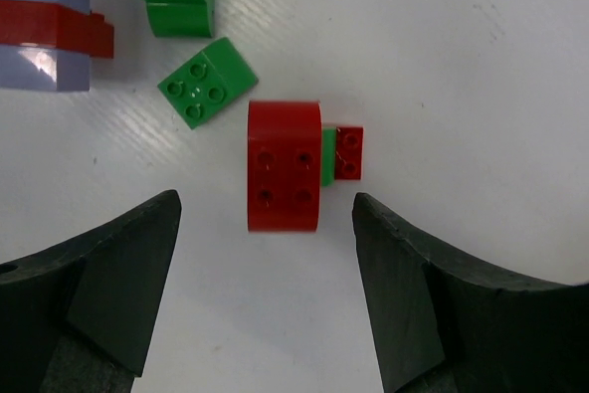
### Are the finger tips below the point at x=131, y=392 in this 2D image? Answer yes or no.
no

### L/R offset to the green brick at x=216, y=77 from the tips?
1.2 inches to the left

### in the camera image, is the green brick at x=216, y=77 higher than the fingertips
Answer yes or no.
yes

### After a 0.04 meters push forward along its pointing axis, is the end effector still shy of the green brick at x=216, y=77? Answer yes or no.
yes

